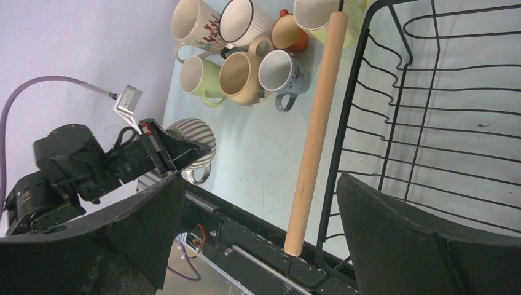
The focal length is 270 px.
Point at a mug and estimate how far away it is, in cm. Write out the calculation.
Pixel: (284, 78)
Endpoints: (262, 61), (297, 95)
Span in the image = √((297 − 262)² + (95 − 61)²) = 49 px
Actual span ≈ 8.8 cm
Depth = focal length × actual span / span in the image = 270 × 8.8 / 49 = 48.5 cm
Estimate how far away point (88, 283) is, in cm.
6.7
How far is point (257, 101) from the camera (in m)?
0.517
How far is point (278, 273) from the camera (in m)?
0.511
